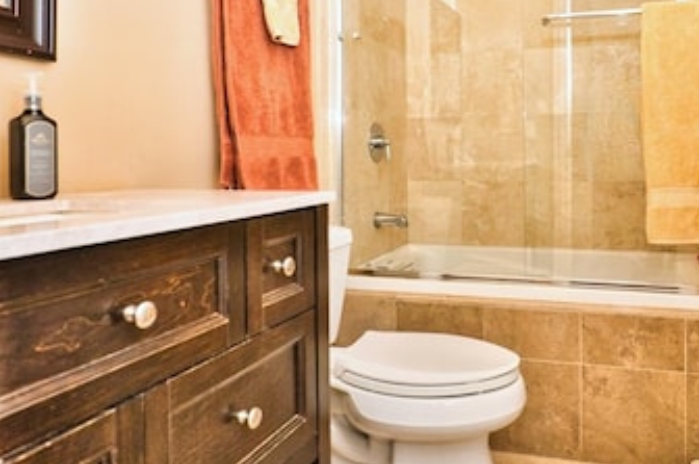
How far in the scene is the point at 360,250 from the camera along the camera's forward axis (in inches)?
87.8

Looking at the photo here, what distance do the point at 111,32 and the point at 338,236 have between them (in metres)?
0.66

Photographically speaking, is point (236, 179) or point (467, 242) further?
point (467, 242)

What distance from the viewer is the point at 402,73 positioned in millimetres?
2497

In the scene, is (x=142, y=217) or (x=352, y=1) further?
(x=352, y=1)

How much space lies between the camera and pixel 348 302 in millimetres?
2007

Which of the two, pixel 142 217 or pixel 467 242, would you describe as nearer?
pixel 142 217

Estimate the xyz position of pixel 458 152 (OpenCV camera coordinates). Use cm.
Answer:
(50, -37, 248)

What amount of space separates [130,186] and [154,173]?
0.21 feet

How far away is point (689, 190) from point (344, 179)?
1242mm

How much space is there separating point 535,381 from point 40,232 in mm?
1554

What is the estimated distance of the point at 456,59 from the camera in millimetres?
2439

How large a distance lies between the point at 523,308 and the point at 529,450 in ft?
1.44

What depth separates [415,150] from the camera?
254cm

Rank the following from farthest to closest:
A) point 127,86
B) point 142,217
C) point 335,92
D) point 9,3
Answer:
1. point 335,92
2. point 127,86
3. point 9,3
4. point 142,217

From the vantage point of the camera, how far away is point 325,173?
2.01 m

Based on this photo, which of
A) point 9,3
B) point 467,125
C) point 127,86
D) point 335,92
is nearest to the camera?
point 9,3

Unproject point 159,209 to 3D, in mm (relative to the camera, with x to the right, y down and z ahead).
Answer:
(-240, -37, 803)

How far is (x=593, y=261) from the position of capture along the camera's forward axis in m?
2.07

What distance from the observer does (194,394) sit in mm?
767

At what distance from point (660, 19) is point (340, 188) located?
4.27 feet

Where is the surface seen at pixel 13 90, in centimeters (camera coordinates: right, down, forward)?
(-53, -24, 102)

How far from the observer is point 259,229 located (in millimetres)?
853
